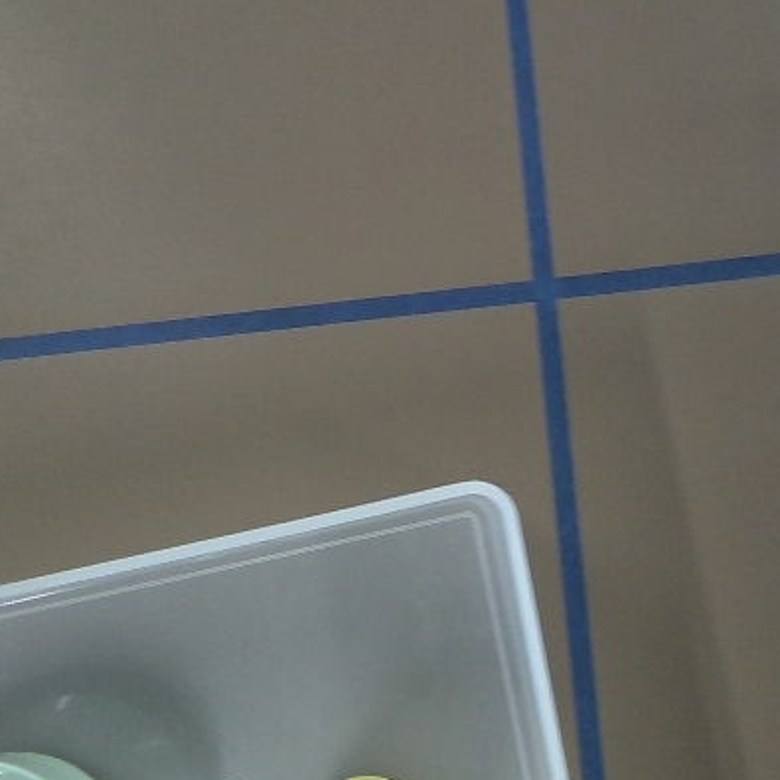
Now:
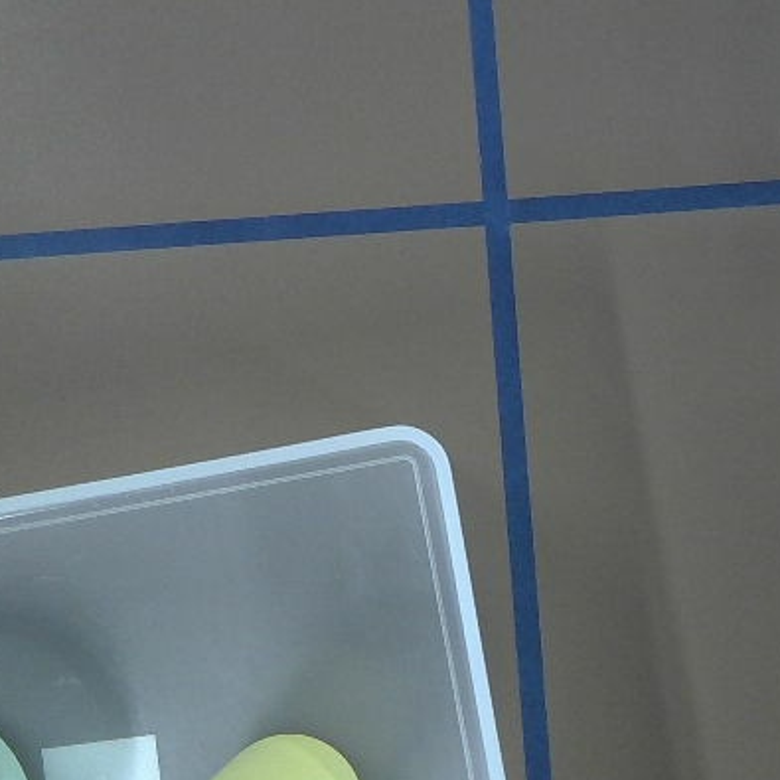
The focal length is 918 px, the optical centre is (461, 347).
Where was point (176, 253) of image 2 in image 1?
[258, 336]
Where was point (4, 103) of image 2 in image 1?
[108, 211]
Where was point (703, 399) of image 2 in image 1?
[741, 454]
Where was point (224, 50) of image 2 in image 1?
[298, 158]
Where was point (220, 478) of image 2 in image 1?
[299, 538]
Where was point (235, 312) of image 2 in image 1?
[311, 387]
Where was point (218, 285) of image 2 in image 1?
[295, 363]
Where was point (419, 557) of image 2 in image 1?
[483, 608]
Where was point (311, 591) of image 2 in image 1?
[383, 642]
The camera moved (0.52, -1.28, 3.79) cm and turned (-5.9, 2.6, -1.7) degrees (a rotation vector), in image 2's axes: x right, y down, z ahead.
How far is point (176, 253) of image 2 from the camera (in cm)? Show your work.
Match in image 1: (258, 336)
Lens distortion: small
Corrected for the turn = (258, 336) rotated by (5.9, -2.6, 1.7) degrees = (214, 234)
Parallax in x = 214 - 176 = 38 px
Pixels from centre = 214 - 461 = -247 px
Depth = (focal length * move right - pixels from centre * move ahead) / parallax = (918 * 0.52 - (-247) * 3.79) / 38 = (477.36 - (-936.13)) / 38 = 1413.49 / 38 = 37.2 cm
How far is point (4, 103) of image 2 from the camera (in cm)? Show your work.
Match in image 1: (108, 211)
Lens distortion: small
Corrected for the turn = (108, 211) rotated by (5.9, -2.6, 1.7) degrees = (57, 97)
Parallax in x = 57 - 4 = 53 px
Pixels from centre = 57 - 461 = -404 px
Depth = (focal length * move right - pixels from centre * move ahead) / parallax = (918 * 0.52 - (-404) * 3.79) / 53 = (477.36 - (-1531.16)) / 53 = 2008.52 / 53 = 37.9 cm
